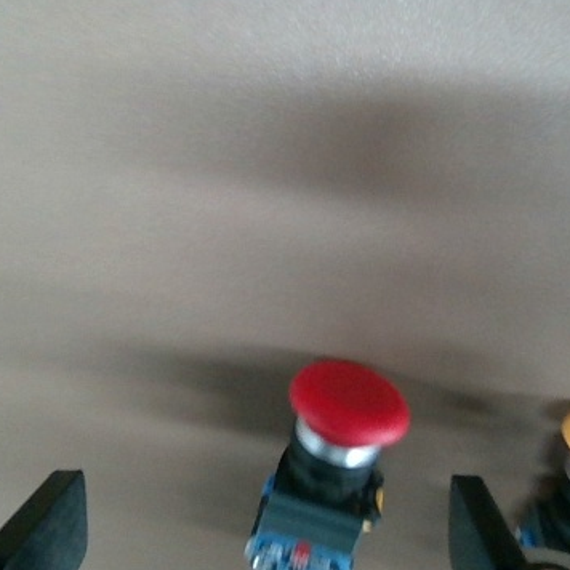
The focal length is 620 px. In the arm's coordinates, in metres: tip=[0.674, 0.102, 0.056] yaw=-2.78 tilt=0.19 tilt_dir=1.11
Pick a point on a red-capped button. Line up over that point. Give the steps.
Red-capped button: at (345, 399)
Where the gripper would land: (292, 432)
Gap right in the picture ≈ 0.016 m
Gap up in the picture ≈ 0.011 m
Picture right, in the arm's axes = (cos(yaw), sin(yaw)) = (cos(-2.78), sin(-2.78)) = (-0.935, -0.354)
Picture up, in the arm's axes = (-sin(yaw), cos(yaw)) = (0.354, -0.935)
Move = gap right × picture right + gap up × picture up = 0.016 × (-0.935, -0.354) + 0.011 × (0.354, -0.935) = (-0.011, -0.016) m
New position = tip + move = (0.674, 0.102) + (-0.011, -0.016) = (0.663, 0.086) m
Length of the move = √((-0.011)² + (-0.016)²) = 0.019 m
Lined up to begin with (within 0.02 m)? 0.019 < 0.02, so yes
